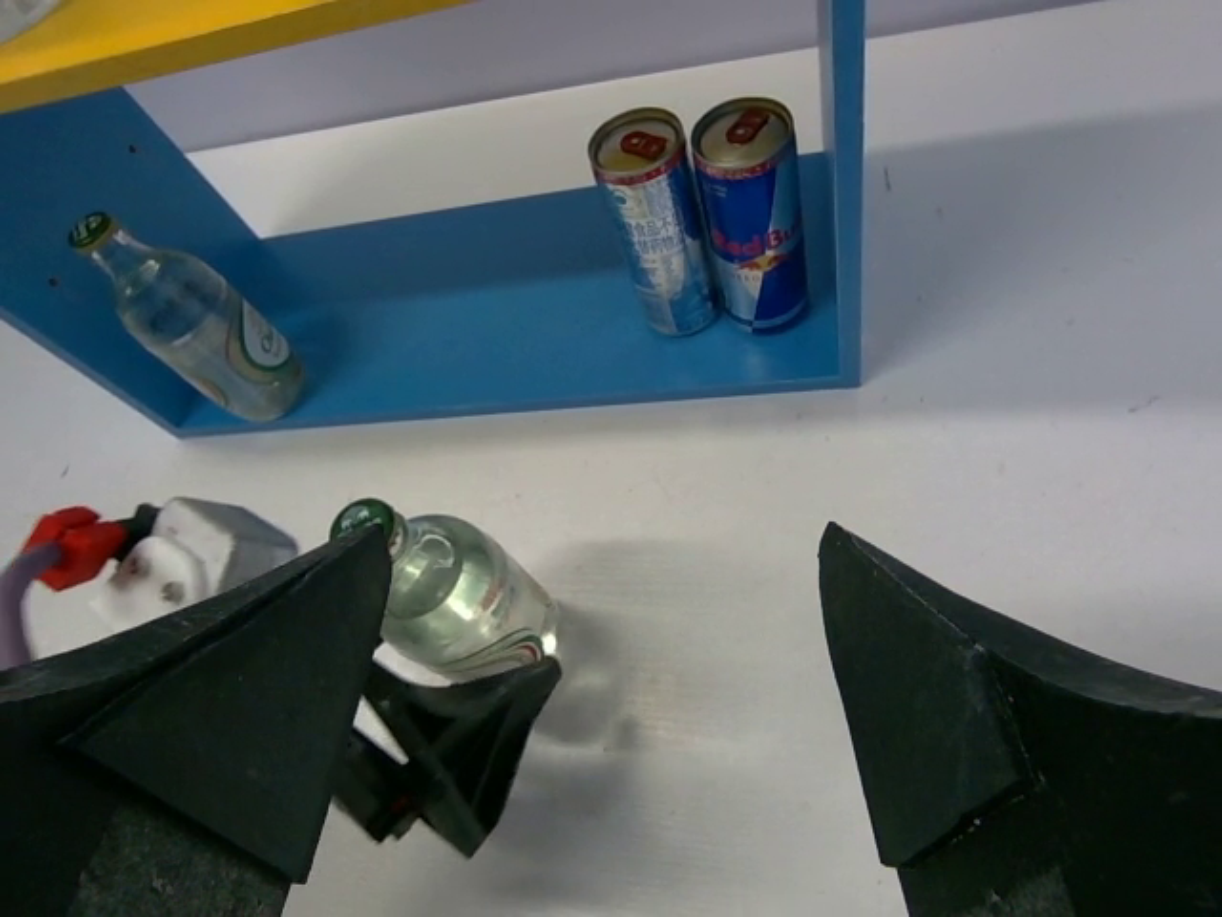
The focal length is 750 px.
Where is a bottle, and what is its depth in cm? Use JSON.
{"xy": [176, 304], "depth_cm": 45.8}
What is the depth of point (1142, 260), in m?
0.443
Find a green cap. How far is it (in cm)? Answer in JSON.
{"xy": [96, 228], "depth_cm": 41.7}
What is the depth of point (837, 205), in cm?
33.0
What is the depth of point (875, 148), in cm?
54.4
